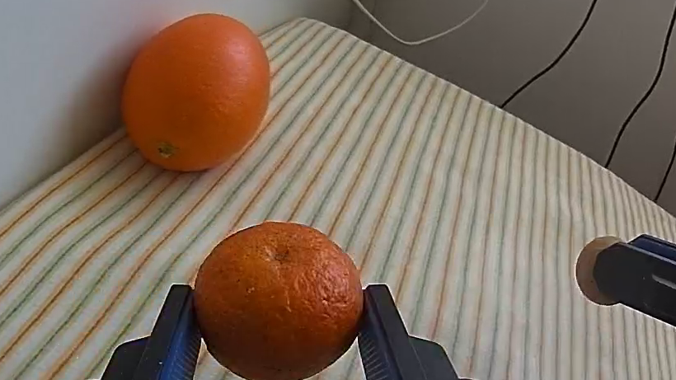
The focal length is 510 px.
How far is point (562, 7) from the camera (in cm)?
40.9
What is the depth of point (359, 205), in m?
0.23
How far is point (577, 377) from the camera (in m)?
0.18
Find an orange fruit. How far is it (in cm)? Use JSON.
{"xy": [278, 295], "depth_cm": 9.9}
